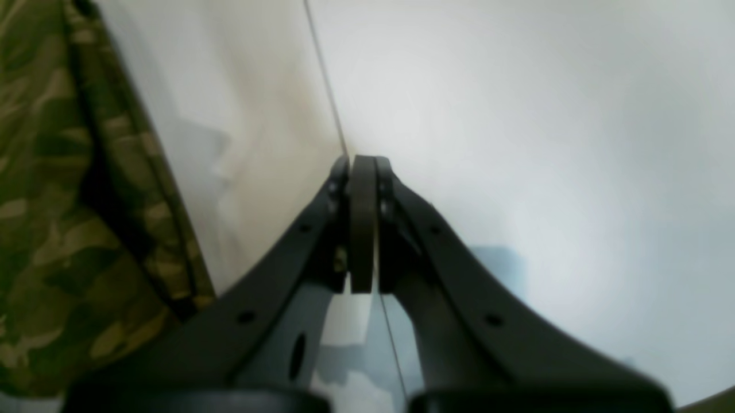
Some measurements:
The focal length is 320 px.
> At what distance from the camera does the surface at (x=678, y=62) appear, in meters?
Roughly 0.130m
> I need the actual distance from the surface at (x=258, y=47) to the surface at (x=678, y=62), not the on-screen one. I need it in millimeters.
Roughly 193mm
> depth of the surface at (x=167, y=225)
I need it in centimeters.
Roughly 18.1cm
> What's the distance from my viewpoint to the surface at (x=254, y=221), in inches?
Roughly 6.9in
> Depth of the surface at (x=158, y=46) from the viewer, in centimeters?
Roughly 17.7cm
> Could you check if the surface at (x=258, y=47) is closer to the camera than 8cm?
Nope
